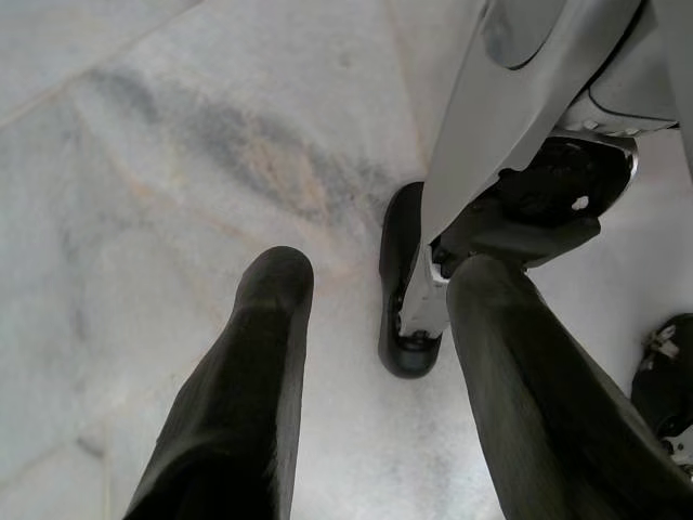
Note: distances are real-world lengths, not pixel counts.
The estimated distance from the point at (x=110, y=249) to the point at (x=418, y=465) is 42.3 cm.
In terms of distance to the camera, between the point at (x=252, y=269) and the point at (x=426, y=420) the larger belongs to the point at (x=426, y=420).
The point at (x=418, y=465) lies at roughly 50.3 cm from the camera.
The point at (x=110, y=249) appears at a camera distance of 49.0 cm.
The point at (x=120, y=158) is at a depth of 48.6 cm.
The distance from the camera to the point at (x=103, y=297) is 49.2 cm.
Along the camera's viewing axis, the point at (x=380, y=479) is 50.3 cm out.
